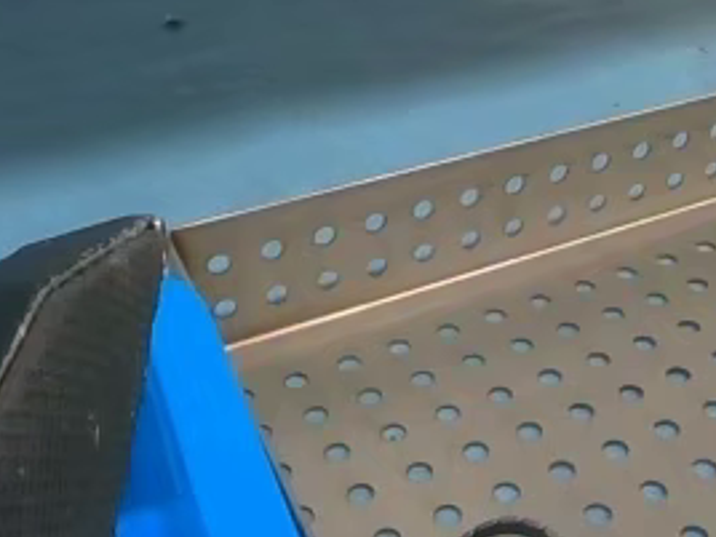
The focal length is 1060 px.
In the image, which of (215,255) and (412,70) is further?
(412,70)

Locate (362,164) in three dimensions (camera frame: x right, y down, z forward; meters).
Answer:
(0.002, -0.039, 0.384)

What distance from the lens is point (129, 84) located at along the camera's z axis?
17.84 inches

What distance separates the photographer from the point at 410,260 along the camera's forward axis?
329mm

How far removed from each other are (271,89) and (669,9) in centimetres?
19.9

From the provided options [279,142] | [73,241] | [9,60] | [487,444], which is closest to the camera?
[73,241]

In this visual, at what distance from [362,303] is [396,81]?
0.147 meters

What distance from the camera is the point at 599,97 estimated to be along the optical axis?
416mm

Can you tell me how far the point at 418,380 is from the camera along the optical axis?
0.955ft

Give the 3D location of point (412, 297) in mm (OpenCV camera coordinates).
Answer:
(17, 8, 320)

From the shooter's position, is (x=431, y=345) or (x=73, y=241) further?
(x=431, y=345)

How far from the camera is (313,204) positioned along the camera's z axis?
0.322 metres

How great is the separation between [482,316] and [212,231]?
0.084 m

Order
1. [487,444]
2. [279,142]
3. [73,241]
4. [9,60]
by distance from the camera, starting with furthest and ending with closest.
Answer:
[9,60], [279,142], [487,444], [73,241]

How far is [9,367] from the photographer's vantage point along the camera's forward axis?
0.074 metres

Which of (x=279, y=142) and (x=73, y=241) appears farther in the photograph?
(x=279, y=142)

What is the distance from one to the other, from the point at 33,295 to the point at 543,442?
204 millimetres

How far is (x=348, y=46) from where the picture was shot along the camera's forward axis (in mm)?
471

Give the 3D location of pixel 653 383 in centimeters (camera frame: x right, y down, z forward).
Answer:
(7.9, 3.1, 28.2)

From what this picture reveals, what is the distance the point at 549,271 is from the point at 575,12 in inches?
8.36

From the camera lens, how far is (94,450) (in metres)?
0.087

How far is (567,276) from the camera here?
0.325 m

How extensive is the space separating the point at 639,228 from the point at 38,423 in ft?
0.971
